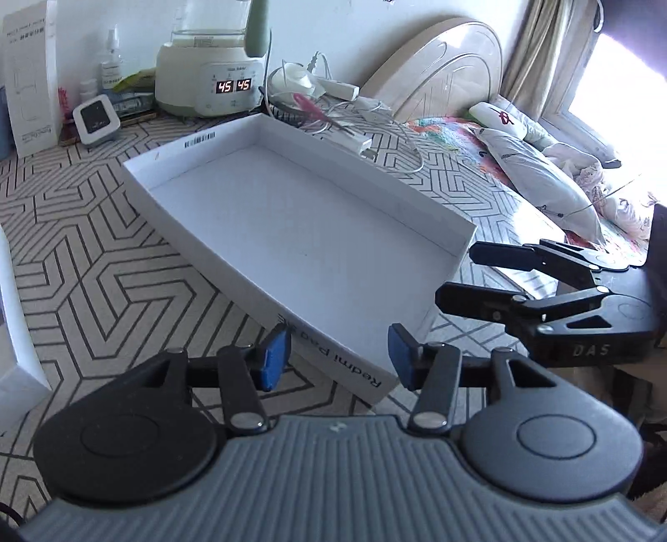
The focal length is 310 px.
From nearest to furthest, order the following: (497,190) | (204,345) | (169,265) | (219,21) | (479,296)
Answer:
(479,296), (204,345), (169,265), (219,21), (497,190)

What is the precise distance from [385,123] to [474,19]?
3.566 feet

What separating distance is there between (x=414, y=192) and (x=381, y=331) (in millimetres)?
129

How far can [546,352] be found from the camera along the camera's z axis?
0.341 feet

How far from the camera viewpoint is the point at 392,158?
41.2 centimetres

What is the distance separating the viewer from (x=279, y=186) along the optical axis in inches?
11.36

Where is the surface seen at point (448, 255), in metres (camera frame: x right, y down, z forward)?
(0.098, -0.003, 0.263)

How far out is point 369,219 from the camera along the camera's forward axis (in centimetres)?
27.8

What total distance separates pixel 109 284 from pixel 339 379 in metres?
0.173

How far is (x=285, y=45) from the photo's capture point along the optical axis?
595 millimetres

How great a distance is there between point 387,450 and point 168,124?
0.447m

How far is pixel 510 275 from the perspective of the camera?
0.294 m

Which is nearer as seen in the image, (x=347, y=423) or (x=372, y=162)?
(x=347, y=423)

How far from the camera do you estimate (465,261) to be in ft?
0.941

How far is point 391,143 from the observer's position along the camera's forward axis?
449mm

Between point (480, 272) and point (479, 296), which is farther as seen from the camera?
point (480, 272)

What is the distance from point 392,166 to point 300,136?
141 mm

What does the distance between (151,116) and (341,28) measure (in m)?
0.581

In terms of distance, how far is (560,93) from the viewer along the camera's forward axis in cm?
172.4

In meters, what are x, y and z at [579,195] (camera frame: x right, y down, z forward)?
(0.800, -0.208, 0.783)

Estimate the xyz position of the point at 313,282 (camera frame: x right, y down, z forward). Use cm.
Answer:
(-1.7, 1.7, 21.8)

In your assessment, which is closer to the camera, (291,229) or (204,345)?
(204,345)

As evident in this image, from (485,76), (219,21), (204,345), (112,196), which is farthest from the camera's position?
(485,76)
